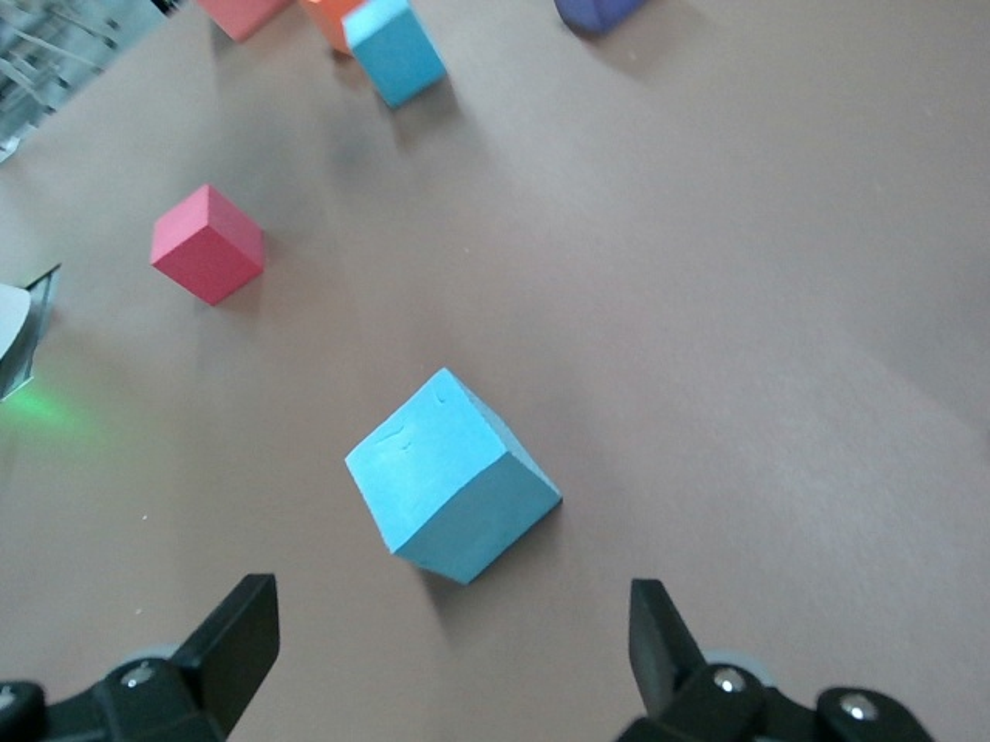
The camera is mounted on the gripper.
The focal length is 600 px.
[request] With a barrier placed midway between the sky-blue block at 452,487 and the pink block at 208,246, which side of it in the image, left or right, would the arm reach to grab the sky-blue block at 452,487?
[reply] right
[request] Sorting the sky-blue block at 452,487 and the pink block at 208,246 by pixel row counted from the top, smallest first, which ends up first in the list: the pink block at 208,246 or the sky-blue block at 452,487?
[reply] the pink block
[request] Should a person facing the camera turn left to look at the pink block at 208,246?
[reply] no
